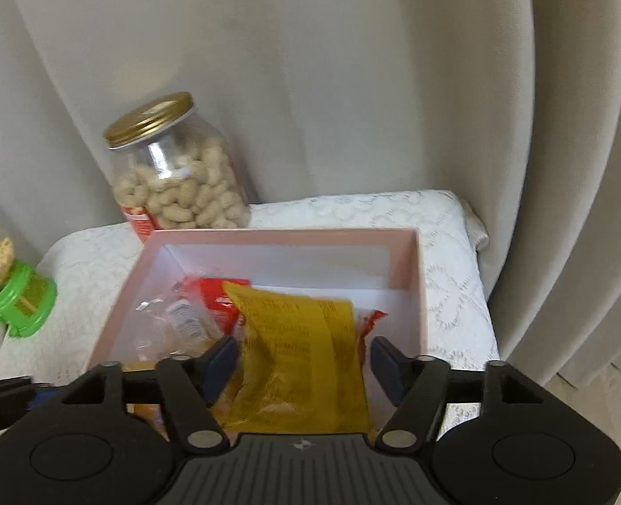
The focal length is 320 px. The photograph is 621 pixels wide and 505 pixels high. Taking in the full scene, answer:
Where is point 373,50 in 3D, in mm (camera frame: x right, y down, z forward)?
(51, -163, 225)

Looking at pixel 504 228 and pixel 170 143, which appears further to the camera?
pixel 504 228

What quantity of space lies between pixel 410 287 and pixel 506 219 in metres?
0.14

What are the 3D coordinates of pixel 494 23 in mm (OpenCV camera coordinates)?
(122, -153, 153)

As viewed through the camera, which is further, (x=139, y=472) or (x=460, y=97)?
(x=460, y=97)

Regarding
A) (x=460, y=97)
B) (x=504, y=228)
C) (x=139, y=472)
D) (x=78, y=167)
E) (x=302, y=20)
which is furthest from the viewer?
(x=78, y=167)

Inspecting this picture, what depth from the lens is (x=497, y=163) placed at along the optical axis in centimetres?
23.5

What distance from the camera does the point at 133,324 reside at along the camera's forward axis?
8.09 inches

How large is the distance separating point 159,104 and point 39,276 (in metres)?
0.28

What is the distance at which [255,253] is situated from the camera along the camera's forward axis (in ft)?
0.71

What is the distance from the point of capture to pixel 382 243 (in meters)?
0.19

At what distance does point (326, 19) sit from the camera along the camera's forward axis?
0.662 ft

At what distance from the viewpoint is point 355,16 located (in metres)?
0.20

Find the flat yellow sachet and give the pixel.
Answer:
[302, 355]

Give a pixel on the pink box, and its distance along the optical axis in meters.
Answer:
[419, 284], 0.166 meters

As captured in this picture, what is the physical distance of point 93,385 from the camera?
68 mm

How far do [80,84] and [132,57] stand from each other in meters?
0.06

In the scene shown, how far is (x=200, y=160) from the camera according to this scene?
0.838 ft

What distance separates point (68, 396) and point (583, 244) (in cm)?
45.1
